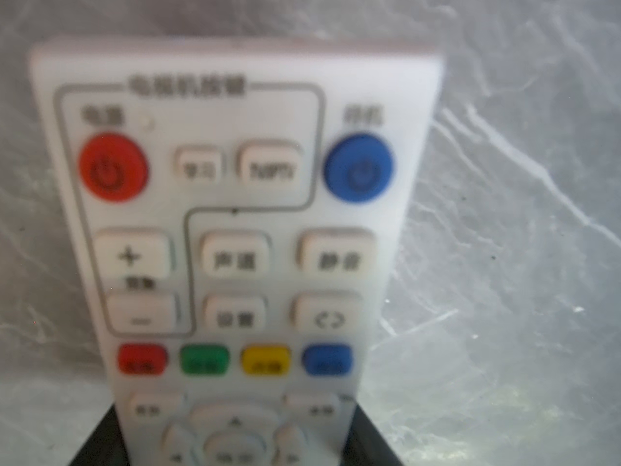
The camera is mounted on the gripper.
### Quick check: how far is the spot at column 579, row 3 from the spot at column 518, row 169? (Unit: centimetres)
approximately 3.6 cm

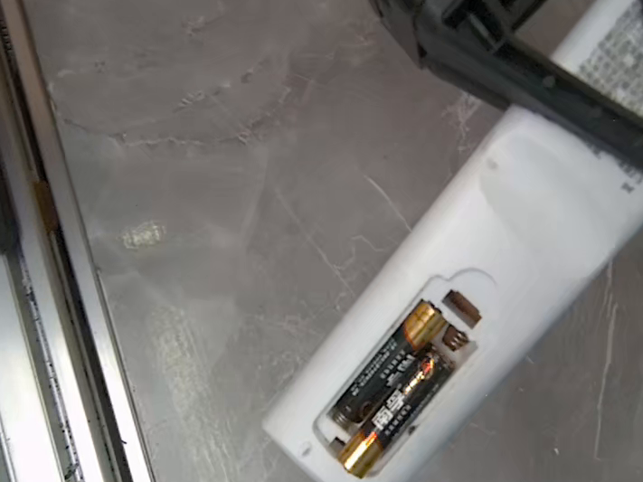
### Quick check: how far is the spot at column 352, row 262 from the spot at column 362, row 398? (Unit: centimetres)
approximately 16.4 cm

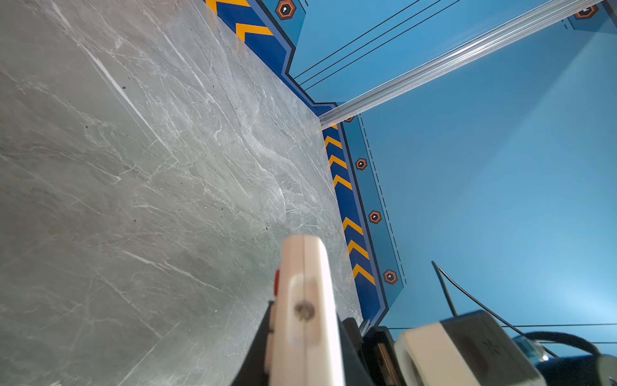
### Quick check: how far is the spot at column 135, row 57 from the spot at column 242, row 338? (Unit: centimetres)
approximately 36.0 cm

